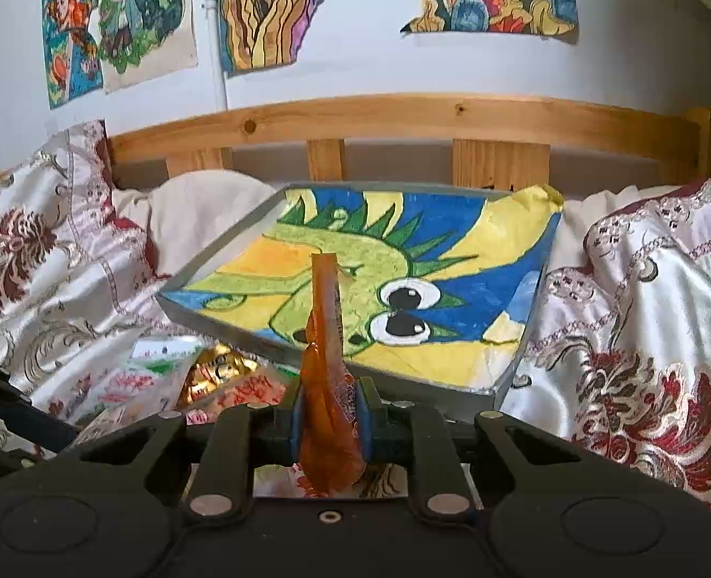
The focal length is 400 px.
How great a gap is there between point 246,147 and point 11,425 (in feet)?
1.553

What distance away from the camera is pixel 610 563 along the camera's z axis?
0.035m

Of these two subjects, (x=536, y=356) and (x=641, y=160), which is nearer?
(x=536, y=356)

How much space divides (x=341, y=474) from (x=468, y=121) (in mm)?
408

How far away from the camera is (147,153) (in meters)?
0.583

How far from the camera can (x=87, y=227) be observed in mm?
479

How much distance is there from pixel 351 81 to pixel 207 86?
0.244 m

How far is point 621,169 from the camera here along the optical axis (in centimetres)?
38.3

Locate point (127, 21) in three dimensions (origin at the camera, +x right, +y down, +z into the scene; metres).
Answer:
(-0.410, -0.497, 0.537)

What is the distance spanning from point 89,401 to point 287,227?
312mm

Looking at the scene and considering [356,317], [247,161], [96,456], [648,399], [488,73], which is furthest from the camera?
[247,161]

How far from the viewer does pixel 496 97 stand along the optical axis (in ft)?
1.303

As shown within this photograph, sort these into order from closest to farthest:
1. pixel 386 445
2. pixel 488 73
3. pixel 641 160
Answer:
1. pixel 386 445
2. pixel 641 160
3. pixel 488 73

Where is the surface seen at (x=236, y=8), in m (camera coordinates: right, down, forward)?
(-0.172, -0.425, 0.487)

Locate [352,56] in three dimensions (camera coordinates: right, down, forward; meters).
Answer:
(0.000, -0.313, 0.483)

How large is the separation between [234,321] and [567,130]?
40.1 centimetres

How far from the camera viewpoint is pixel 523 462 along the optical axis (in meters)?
0.067

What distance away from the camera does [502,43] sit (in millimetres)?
415

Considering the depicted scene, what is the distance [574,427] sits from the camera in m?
0.192

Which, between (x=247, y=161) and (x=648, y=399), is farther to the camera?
(x=247, y=161)

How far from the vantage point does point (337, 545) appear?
1.82 inches

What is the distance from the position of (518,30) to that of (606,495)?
0.525m
